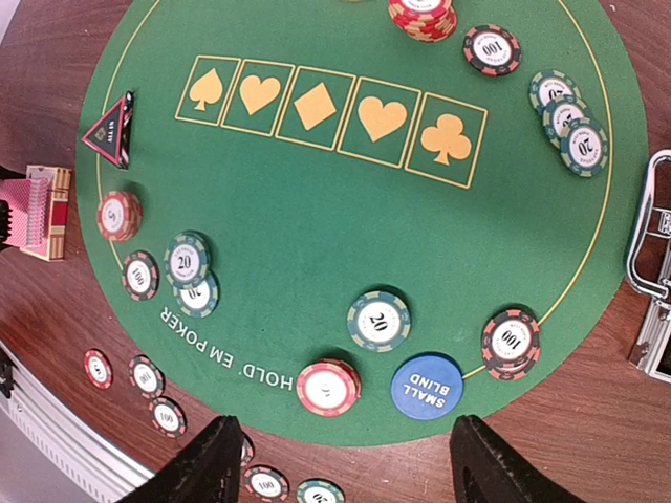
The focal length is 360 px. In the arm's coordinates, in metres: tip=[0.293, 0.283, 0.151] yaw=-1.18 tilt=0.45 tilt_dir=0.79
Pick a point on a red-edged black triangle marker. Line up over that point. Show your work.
Red-edged black triangle marker: pixel (108, 136)
Where the gripper would land: (383, 333)
Error right in the image: about -0.224 m
Error up in the image: about 0.154 m
Image right, in the arm's axes = (cos(yaw), sin(yaw)) = (cos(-1.18), sin(-1.18)) = (0.381, -0.925)
Image up, in the arm's axes = (-sin(yaw), cos(yaw)) = (0.925, 0.381)
Move = error right * image right + error up * image up = -0.224 * (0.381, -0.925) + 0.154 * (0.925, 0.381) = (0.057, 0.266) m
New position = tip + move = (0.293, 0.283) + (0.057, 0.266) = (0.350, 0.549) m
Length of the move = sqrt(0.057^2 + 0.266^2) = 0.272 m
Lined up before moving (within 0.02 m)? 0.272 >= 0.02, so no
